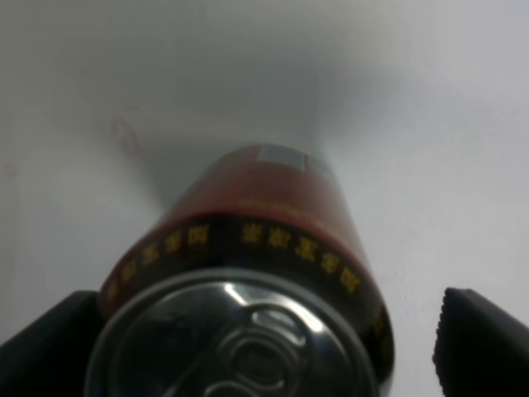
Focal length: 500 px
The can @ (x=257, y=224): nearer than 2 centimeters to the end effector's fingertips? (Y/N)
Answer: N.
